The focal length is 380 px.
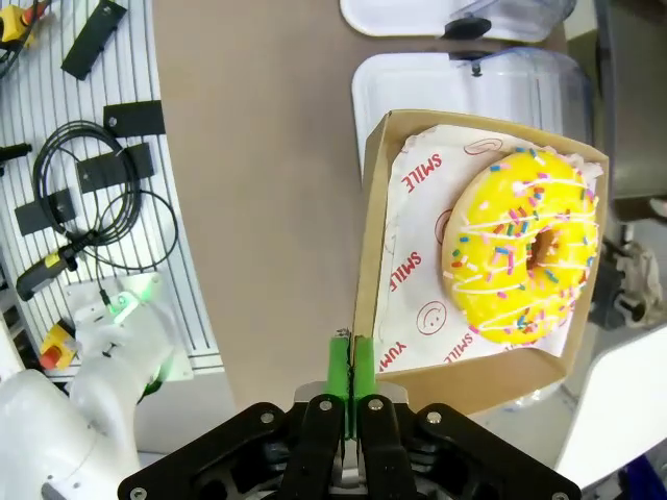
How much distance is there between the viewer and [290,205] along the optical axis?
0.49 metres

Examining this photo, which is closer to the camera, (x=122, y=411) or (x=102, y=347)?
(x=122, y=411)

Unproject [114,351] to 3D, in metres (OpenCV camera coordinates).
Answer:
(-0.345, 0.146, 0.512)

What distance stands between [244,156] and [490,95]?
339 mm

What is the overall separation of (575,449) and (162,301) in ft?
3.57

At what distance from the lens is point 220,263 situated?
0.50 metres

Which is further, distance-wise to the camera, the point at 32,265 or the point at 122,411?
the point at 32,265

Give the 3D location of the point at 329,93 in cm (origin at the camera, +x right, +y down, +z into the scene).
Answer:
(-0.6, -20.7, 44.2)

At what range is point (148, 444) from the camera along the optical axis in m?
1.71

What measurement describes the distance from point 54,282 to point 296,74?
621 millimetres

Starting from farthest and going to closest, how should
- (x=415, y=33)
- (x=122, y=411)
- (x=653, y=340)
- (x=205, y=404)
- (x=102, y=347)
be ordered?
(x=205, y=404)
(x=653, y=340)
(x=102, y=347)
(x=122, y=411)
(x=415, y=33)

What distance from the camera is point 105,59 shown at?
1.672ft

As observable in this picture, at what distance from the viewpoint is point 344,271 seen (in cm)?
52.3

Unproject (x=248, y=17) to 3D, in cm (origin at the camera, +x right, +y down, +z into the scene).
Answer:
(-10.7, -30.2, 39.8)

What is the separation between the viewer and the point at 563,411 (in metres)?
1.92

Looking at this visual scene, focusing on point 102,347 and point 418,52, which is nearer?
point 418,52

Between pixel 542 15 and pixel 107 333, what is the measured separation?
828mm

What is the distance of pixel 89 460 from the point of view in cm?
33.5

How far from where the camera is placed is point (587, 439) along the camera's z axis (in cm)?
78.4

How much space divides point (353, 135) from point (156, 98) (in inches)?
13.62

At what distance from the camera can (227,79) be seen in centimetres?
42.4

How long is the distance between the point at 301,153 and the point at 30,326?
72.0 centimetres

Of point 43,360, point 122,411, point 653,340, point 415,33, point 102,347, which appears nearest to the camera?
point 415,33
